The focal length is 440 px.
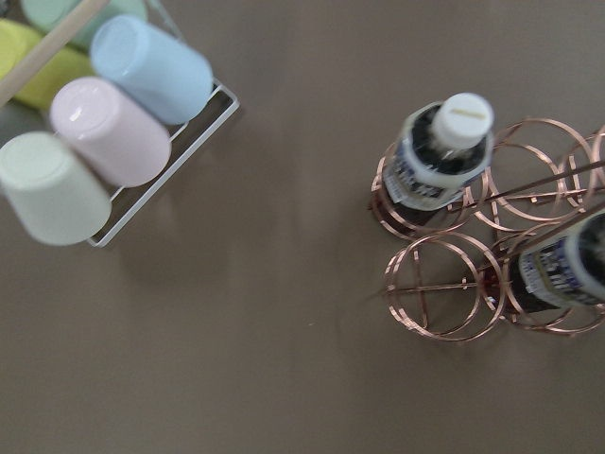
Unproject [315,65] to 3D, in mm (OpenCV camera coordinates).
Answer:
(14, -189, 507)

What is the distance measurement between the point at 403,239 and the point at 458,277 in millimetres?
69

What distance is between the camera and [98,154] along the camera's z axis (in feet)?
1.069

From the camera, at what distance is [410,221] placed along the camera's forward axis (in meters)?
0.420

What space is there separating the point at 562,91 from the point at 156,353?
0.526 meters

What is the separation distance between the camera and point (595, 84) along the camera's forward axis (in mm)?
485

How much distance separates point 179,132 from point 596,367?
499 millimetres

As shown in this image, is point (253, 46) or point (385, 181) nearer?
point (385, 181)

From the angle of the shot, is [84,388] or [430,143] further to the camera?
[84,388]

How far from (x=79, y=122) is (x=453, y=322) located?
1.257 feet

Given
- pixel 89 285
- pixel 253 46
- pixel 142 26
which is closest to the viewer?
pixel 142 26

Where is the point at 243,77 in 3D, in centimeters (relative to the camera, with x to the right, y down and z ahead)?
(-6.9, -17.7, 51.0)

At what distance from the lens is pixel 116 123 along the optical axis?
0.319m

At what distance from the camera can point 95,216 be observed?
1.144 ft

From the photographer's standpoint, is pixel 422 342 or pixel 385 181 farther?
pixel 422 342

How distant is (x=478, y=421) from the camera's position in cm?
43.5

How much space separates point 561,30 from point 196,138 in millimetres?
433

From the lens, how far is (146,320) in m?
0.470

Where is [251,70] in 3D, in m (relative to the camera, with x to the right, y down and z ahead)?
(-0.059, -0.185, 0.510)

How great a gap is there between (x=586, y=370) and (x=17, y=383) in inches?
23.22

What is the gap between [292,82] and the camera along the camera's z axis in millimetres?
505

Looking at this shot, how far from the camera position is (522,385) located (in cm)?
43.8

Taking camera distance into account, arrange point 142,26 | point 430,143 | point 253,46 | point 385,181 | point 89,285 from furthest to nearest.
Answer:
point 253,46, point 89,285, point 385,181, point 142,26, point 430,143
